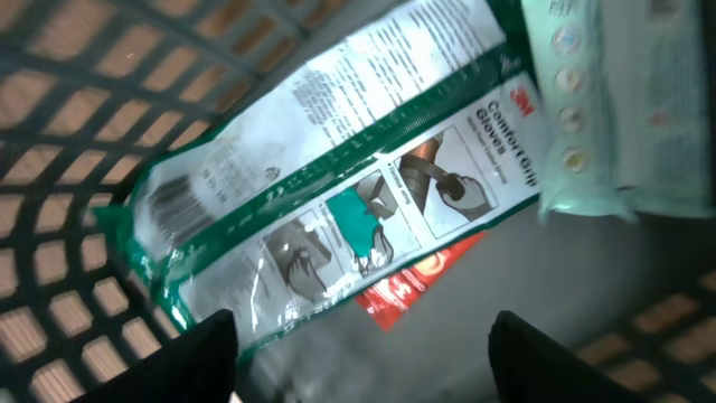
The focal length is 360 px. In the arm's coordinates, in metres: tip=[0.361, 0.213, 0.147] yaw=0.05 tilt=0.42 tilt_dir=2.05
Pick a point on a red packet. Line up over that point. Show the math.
Red packet: pixel (388, 298)
Where the gripper would land: (394, 249)
Error right in the picture ≈ -0.004 m
Error up in the picture ≈ -0.031 m
Picture right, in the arm's axes = (cos(yaw), sin(yaw)) = (cos(0.05), sin(0.05)) = (0.999, 0.050)
Picture up, in the arm's axes = (-sin(yaw), cos(yaw)) = (-0.050, 0.999)
Move = error right × picture right + error up × picture up = -0.004 × (0.999, 0.050) + (-0.031) × (-0.050, 0.999) = (-0.002, -0.031) m
Goal = tip + move = (0.361, 0.213) + (-0.002, -0.031) = (0.359, 0.182) m
Distance to move = √((-0.002)² + (-0.031)²) = 0.031 m
Lined up already (within 0.02 m)? 0.031 ≥ 0.02, so no
